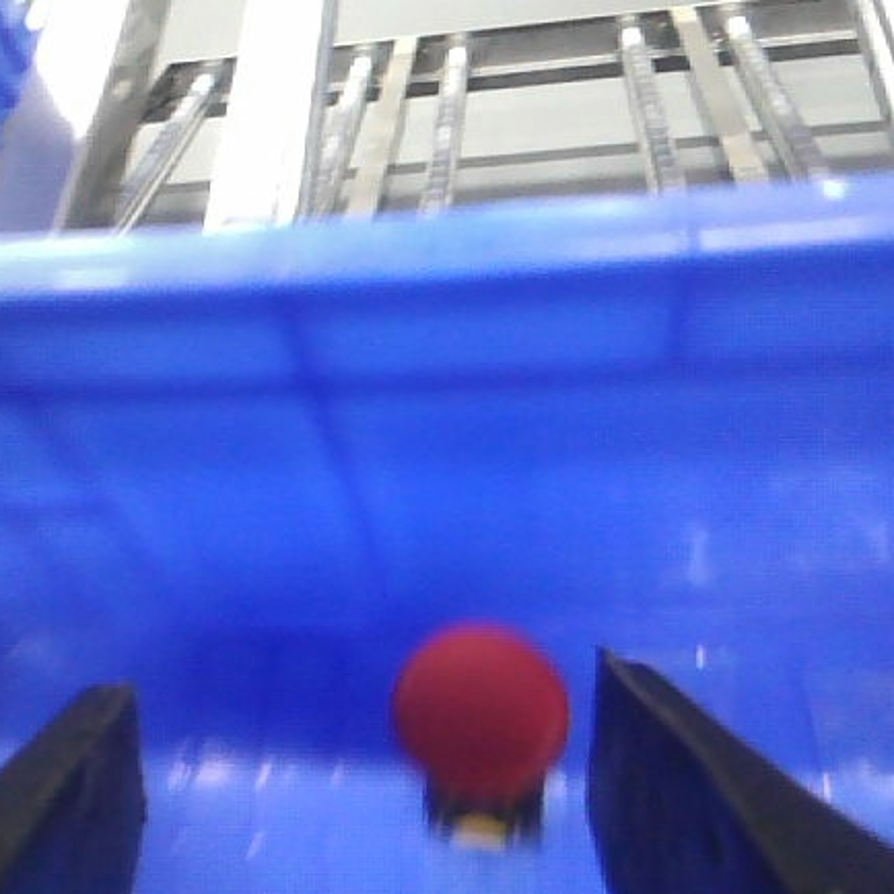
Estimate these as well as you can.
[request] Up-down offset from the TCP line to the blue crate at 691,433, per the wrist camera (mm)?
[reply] 5 millimetres up
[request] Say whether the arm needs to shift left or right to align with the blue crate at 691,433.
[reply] Right
